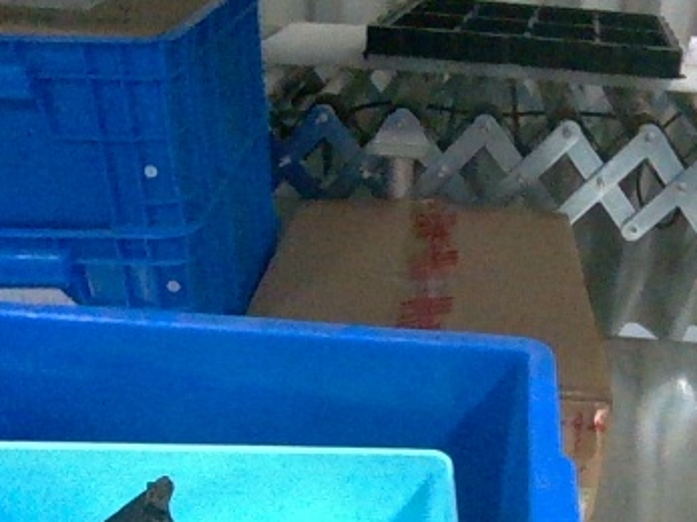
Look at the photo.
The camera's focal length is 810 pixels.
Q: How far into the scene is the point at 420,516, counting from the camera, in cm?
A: Looks like 50.7 cm.
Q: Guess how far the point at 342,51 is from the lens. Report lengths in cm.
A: 127.4 cm or so.
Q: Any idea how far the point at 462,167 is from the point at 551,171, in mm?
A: Approximately 126 mm.
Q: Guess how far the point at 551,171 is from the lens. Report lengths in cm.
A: Estimated at 112.3 cm.
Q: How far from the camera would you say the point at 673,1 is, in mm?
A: That's 1531 mm.
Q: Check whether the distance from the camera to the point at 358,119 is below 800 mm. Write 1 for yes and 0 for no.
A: 0
